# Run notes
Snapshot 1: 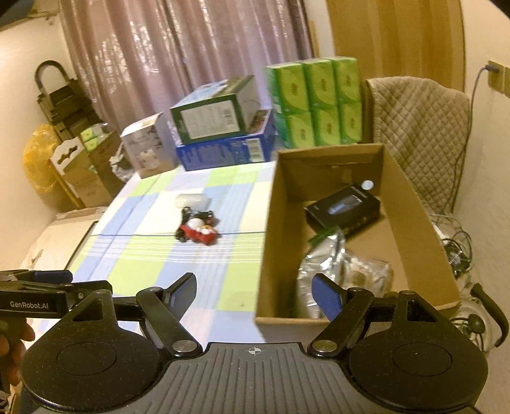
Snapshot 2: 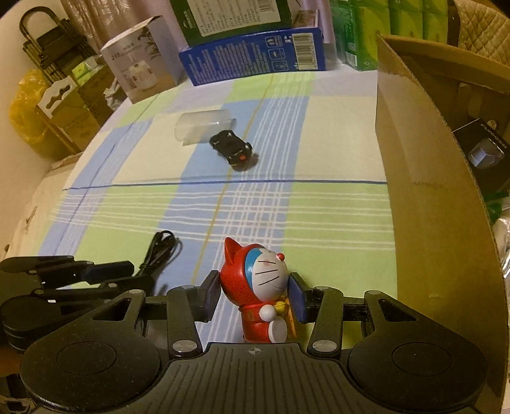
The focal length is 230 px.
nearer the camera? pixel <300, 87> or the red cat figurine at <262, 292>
The red cat figurine at <262, 292>

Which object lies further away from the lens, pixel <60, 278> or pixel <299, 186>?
Pixel <299, 186>

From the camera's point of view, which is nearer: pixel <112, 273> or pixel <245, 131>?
Pixel <112, 273>

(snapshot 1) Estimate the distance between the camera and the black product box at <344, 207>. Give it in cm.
41.4 cm

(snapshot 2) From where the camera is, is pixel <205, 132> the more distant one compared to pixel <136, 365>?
Yes

